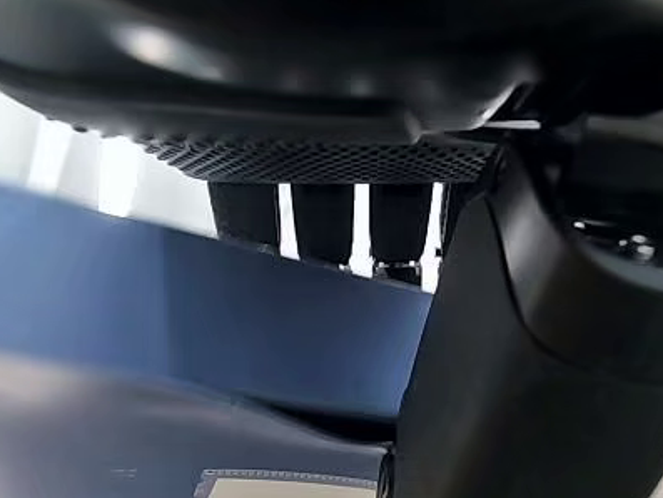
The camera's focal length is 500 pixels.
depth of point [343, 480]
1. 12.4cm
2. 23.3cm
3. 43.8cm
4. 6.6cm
1.
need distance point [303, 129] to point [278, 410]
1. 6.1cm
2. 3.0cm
1.
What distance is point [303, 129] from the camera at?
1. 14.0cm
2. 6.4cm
2.
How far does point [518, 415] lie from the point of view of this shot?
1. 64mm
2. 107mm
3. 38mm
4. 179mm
1.
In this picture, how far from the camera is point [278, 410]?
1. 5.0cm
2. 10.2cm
2.
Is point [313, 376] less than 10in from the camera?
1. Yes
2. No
1.
